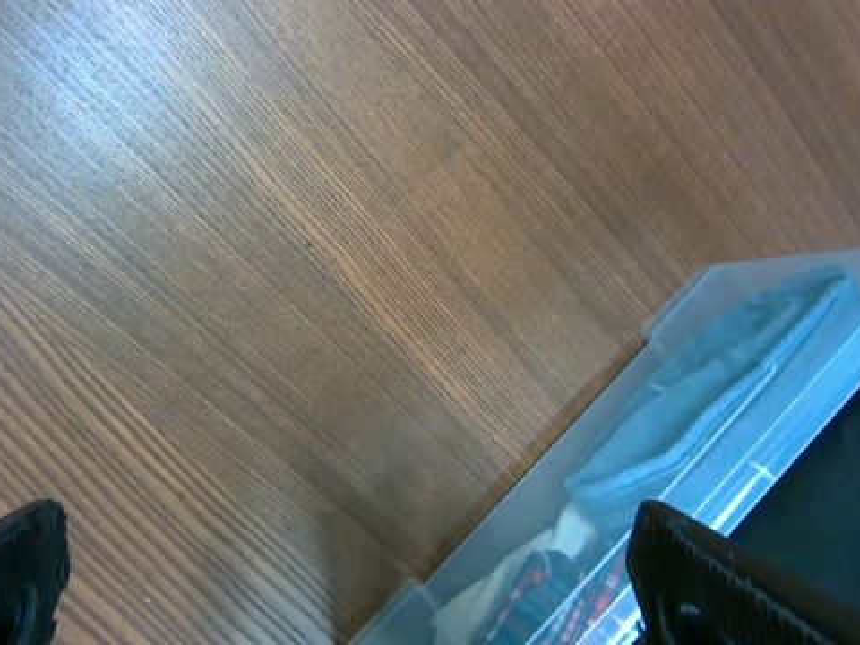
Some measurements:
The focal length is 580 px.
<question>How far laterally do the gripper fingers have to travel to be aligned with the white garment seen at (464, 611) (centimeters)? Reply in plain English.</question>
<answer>Seen from the wrist camera, the white garment seen at (464, 611) is offset from the fingertips by 5.9 centimetres to the right.</answer>
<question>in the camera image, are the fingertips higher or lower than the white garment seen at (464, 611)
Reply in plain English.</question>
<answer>The fingertips are higher in the camera image.</answer>
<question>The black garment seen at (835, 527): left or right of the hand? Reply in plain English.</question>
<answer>Aligning the TCP with the black garment seen at (835, 527) requires a shift to the right.</answer>
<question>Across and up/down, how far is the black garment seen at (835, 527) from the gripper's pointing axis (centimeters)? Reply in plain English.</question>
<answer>The alignment correction needed for the black garment seen at (835, 527) in the gripper's frame is 21.8 centimetres to the right and 12.5 centimetres down.</answer>
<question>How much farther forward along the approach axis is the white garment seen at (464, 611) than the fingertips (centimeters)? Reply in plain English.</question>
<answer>Only counting the approach direction, the white garment seen at (464, 611) is forward of the fingertip plane by 13.7 centimetres.</answer>
